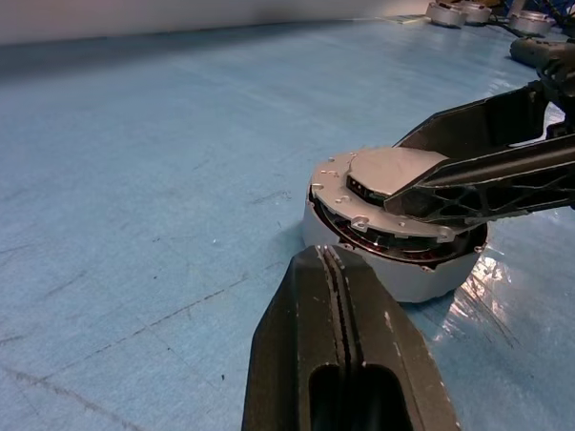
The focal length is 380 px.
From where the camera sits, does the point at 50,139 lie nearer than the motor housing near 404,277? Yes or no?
no
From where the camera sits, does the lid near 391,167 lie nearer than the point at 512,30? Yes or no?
yes
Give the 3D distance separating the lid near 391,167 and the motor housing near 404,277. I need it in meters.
0.058 meters or so.
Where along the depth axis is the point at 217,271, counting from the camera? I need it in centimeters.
Maybe 18.6 centimeters.
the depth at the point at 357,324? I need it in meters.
Approximately 0.067 meters.
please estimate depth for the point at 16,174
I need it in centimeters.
Estimated at 23.6 centimeters.
